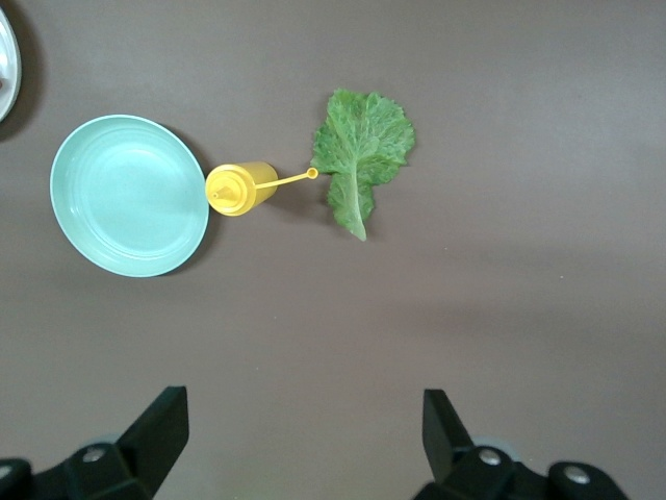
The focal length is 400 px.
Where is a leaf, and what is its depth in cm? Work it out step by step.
Pixel: (364, 141)
Opposite edges: (332, 206), (383, 97)
Span in pixels = sqrt((383 - 332)**2 + (206 - 97)**2) = 120 px
Real span ~ 14.0 cm
Depth = focal length * real span / span in pixels = 400 * 14.0 / 120 = 46.7 cm
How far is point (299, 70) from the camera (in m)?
0.472
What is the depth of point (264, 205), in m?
0.512
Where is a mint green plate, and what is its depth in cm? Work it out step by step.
Pixel: (128, 184)
Opposite edges: (69, 135), (189, 255)
Span in pixels = sqrt((189 - 69)**2 + (255 - 135)**2) = 170 px
Real span ~ 19.9 cm
Depth = focal length * real span / span in pixels = 400 * 19.9 / 170 = 46.8 cm
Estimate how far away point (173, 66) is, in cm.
47.5
